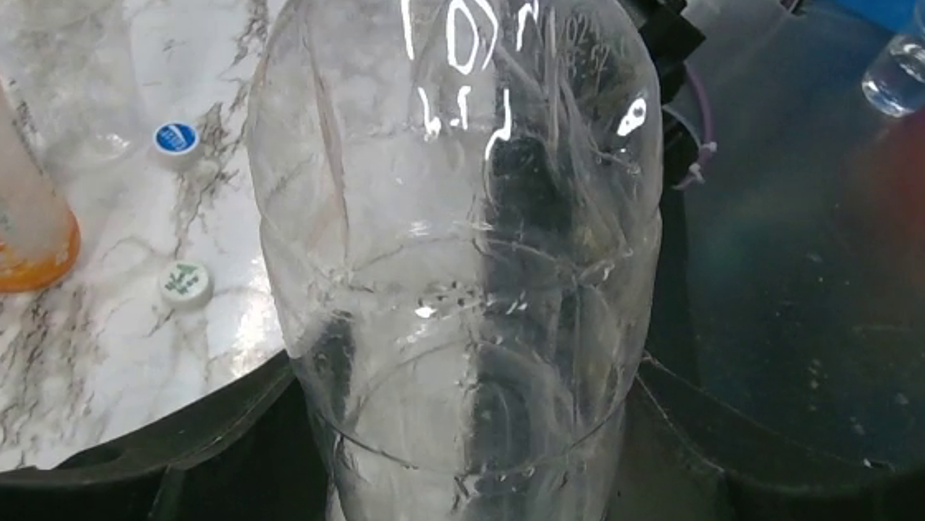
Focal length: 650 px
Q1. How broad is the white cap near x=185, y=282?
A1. I'd estimate 0.031 m.

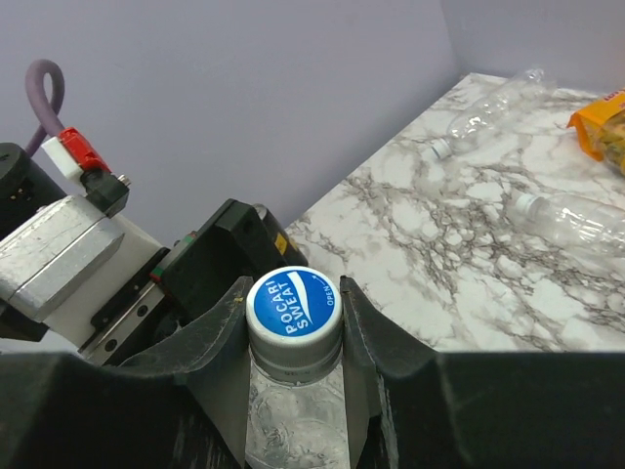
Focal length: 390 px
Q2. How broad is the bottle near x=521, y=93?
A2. I'd estimate 0.058 m.

